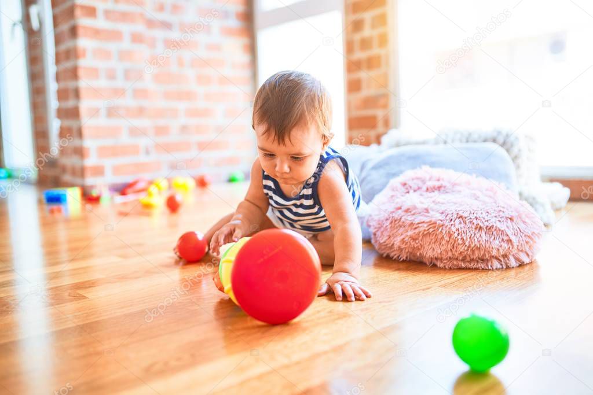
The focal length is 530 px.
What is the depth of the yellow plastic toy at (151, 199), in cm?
231.2
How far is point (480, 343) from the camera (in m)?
0.668
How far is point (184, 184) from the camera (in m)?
2.811
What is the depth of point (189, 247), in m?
1.307
